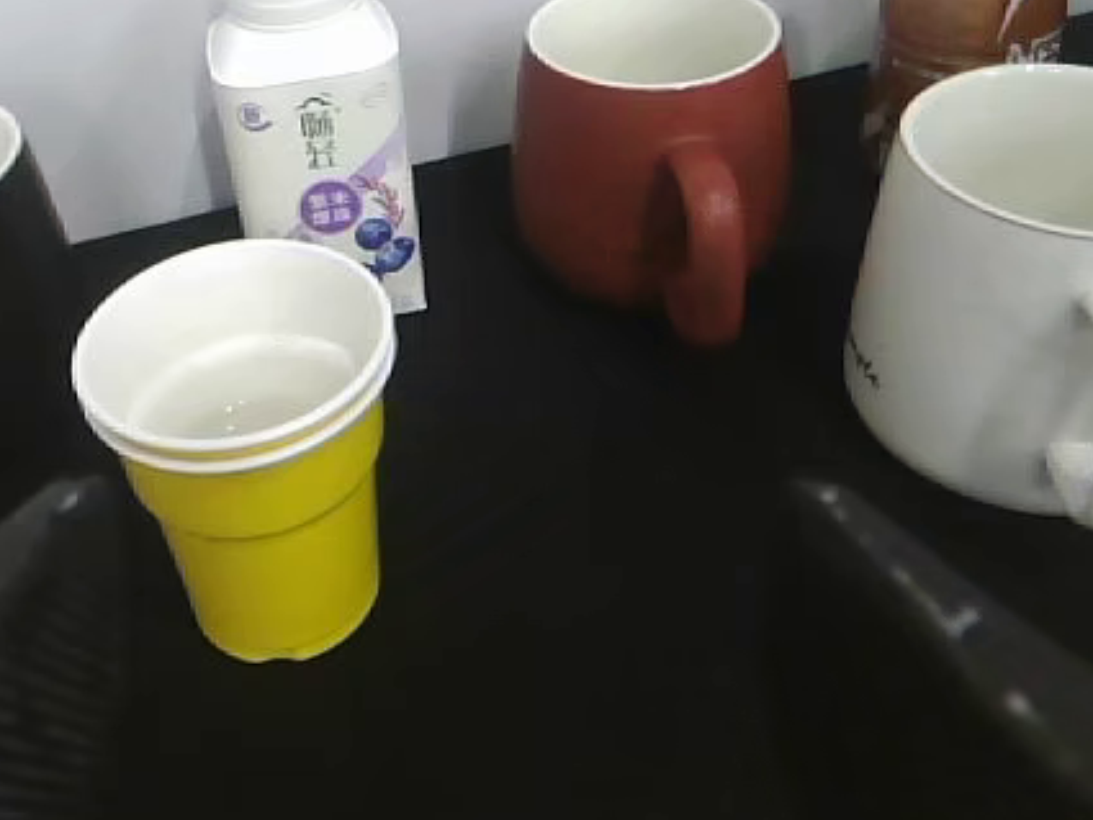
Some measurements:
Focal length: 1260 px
Question: Before I do anything, I need to know how wide the yellow cup at x=232, y=368 is.
Answer: 5.7 centimetres

Question: How far into the scene is the yellow cup at x=232, y=368, counting from the camera?
Answer: 30.3 centimetres

Question: How much does the yellow cup at x=232, y=368 measure along its longest side?
Answer: 9.7 centimetres

